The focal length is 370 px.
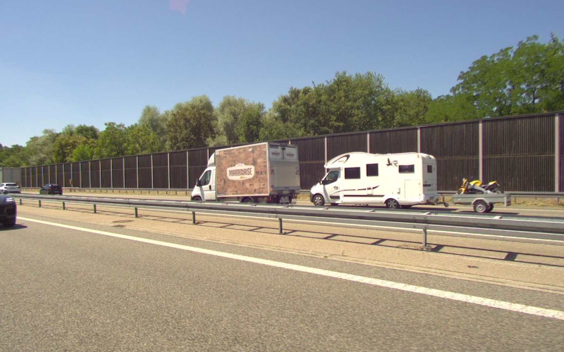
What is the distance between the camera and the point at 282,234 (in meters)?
10.5

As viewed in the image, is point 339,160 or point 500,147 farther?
point 500,147

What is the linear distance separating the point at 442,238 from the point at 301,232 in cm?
363

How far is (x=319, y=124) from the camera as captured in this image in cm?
4601

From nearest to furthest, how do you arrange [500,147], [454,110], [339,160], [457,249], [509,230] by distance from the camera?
[509,230] < [457,249] < [339,160] < [500,147] < [454,110]

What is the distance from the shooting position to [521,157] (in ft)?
78.6

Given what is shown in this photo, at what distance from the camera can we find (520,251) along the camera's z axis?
7.68 m

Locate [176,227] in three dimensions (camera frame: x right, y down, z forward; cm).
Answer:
(-355, 167, 1232)

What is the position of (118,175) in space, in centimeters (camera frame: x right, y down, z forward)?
(-2538, -9, 5633)

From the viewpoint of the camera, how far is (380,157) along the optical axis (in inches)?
744

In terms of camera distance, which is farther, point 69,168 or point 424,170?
point 69,168

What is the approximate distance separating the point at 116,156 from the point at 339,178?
5448 centimetres

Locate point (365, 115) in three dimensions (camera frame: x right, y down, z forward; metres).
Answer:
(10.48, -7.45, 47.58)

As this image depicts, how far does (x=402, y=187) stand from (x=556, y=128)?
11.9 m

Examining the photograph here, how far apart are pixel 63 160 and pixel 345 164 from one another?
75.9m

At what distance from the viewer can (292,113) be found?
46.8 m

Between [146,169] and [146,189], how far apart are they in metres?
2.82

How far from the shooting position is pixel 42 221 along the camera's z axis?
15.0m

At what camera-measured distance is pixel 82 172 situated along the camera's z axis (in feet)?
212

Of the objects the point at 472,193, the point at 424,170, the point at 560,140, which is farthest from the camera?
the point at 560,140

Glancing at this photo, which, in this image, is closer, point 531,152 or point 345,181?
point 345,181

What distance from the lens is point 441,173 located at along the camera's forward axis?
17173 mm

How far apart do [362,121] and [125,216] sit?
117 ft
